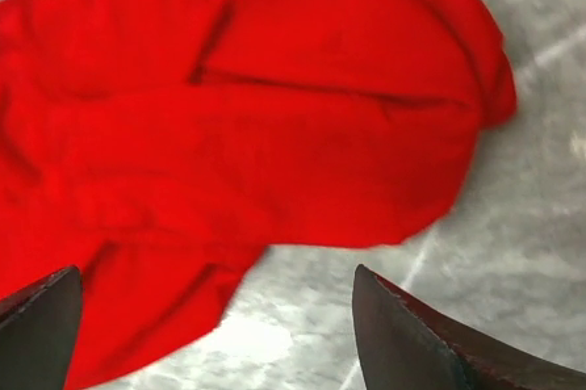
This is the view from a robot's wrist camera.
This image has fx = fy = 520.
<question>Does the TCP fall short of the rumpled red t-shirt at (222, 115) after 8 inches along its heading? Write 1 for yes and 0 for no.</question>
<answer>0</answer>
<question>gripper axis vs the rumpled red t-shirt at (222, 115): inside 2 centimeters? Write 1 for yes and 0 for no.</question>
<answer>0</answer>
